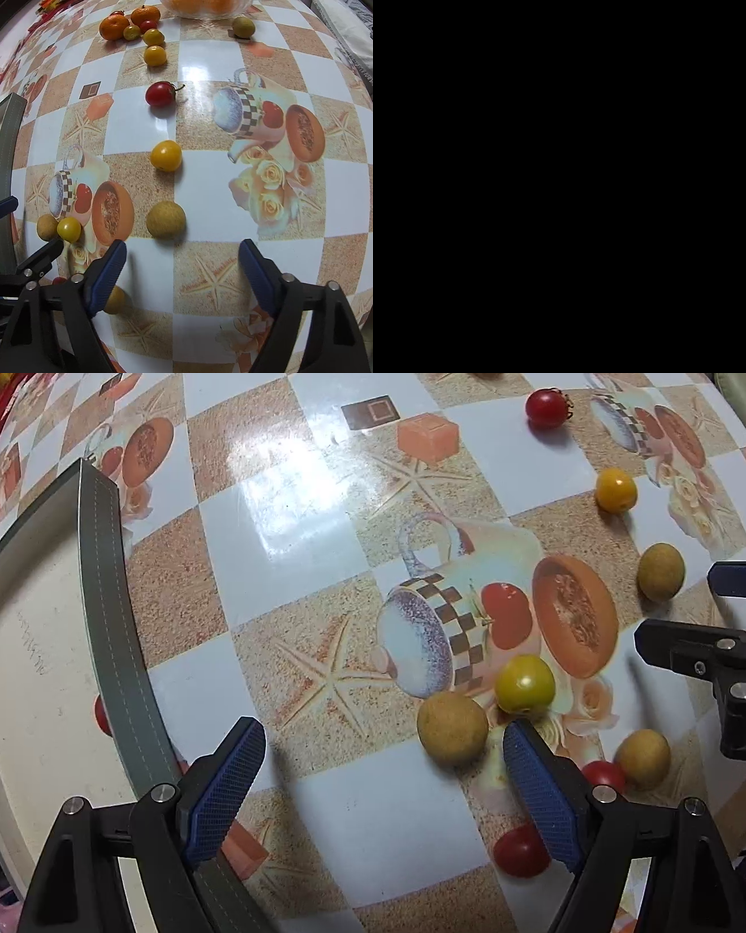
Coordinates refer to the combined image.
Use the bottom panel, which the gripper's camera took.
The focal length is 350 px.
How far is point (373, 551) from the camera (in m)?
0.136
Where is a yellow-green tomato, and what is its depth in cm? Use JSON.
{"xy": [524, 684], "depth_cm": 11.0}
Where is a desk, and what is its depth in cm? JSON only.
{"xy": [277, 506], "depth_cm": 14.0}
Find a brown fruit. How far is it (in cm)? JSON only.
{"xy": [453, 728], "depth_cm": 10.5}
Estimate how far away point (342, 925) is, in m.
0.112
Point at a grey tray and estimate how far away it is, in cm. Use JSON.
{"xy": [107, 602], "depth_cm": 11.7}
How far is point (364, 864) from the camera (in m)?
0.117
